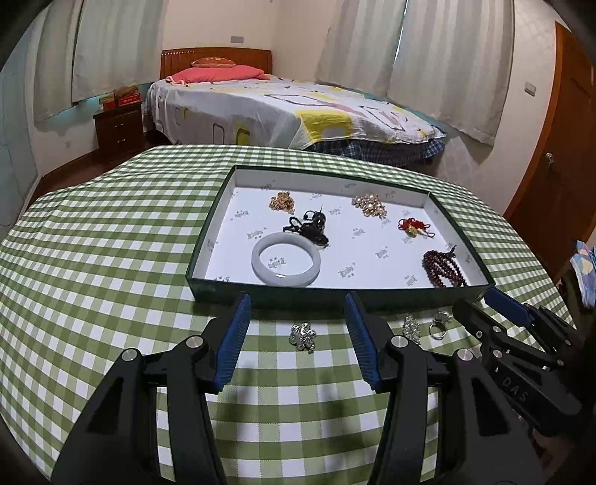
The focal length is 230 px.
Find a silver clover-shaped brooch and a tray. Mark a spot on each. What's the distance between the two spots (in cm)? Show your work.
Silver clover-shaped brooch: pixel (303, 336), depth ≈ 16.9 cm
Tray: pixel (328, 295), depth ≈ 17.7 cm
Gap across the image ≈ 3.7 cm
Depth gap = 17.7 − 16.9 = 0.8 cm
Distance = √(gap across the image² + depth gap²) = √(3.7² + 0.8²) = 3.8 cm
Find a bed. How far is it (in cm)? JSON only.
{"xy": [283, 108], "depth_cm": 54.6}
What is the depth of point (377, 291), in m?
0.177
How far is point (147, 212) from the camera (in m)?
0.266
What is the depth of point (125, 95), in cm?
126.4
